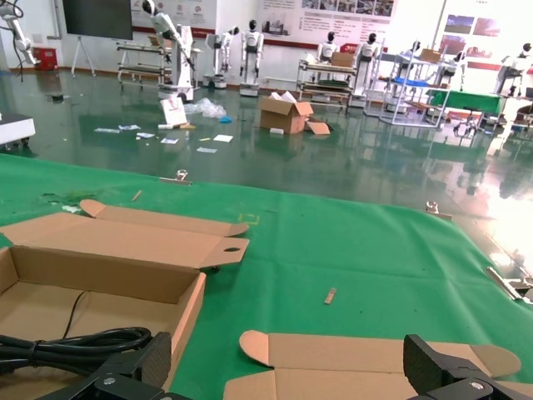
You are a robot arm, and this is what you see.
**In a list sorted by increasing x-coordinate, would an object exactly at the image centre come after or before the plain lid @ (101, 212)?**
after

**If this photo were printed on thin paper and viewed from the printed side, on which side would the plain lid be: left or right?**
left

